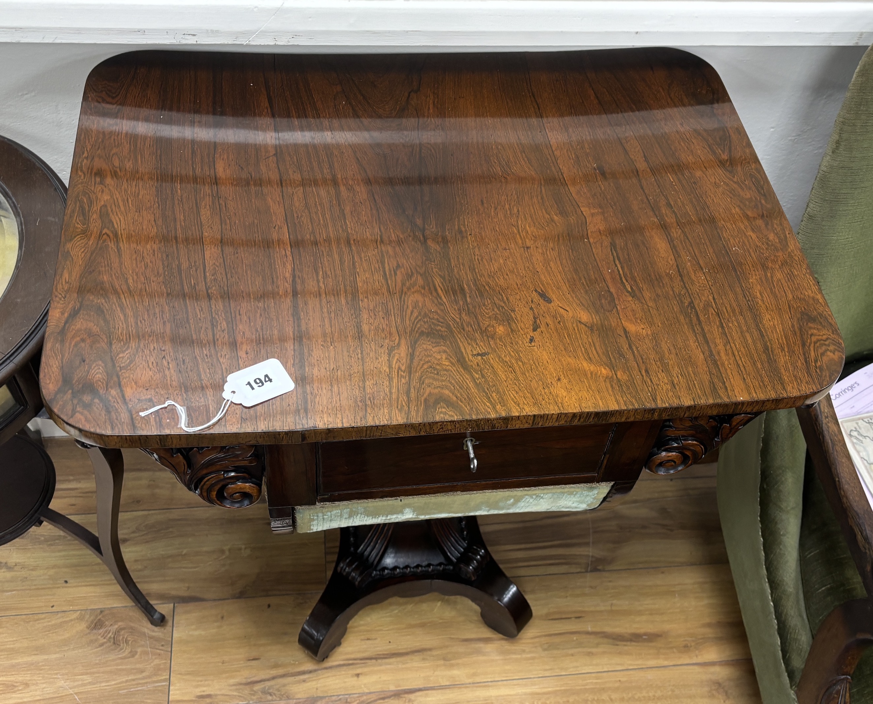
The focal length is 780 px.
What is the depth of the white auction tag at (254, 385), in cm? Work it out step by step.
Endpoints: (223, 397), (287, 372)
True size ≈ 5.4 cm
Size in pixels = √((287 - 223)² + (397 - 372)²) = 69 px
Depth = focal length × true size / size in pixels = 780 × 5.4 / 69 = 61.0 cm
